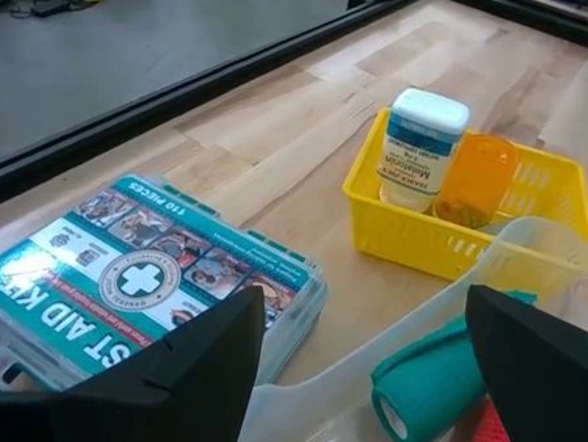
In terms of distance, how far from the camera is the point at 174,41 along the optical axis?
2.340 metres

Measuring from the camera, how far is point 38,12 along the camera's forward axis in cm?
240.4

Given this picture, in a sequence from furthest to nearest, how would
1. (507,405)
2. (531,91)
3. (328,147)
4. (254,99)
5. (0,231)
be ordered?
(531,91)
(254,99)
(328,147)
(0,231)
(507,405)

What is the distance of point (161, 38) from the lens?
2352 mm

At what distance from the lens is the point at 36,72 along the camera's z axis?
2011 millimetres

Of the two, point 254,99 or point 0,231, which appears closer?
point 0,231

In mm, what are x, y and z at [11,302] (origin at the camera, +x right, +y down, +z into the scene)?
(-121, 35, 192)

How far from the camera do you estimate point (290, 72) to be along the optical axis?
0.461m

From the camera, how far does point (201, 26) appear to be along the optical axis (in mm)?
2504

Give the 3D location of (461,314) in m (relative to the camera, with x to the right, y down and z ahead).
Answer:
(0.091, 0.051, 0.223)

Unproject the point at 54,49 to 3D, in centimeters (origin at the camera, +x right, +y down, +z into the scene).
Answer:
(-117.0, -84.2, 218.3)

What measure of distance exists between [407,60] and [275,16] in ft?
8.054

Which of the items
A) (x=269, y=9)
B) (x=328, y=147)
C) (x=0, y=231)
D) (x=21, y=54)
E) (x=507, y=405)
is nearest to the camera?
(x=507, y=405)

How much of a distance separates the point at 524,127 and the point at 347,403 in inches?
13.88

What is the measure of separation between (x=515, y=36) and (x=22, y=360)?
27.29 inches

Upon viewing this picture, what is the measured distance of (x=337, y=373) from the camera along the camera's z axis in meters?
0.216

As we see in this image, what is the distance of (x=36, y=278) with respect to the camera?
0.200m

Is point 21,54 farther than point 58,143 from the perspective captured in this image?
Yes

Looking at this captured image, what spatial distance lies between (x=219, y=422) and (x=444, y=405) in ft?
0.492

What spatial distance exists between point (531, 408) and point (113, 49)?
251.5cm

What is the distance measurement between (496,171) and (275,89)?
9.41 inches

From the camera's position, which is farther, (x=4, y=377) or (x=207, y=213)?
(x=207, y=213)

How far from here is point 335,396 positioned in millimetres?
213
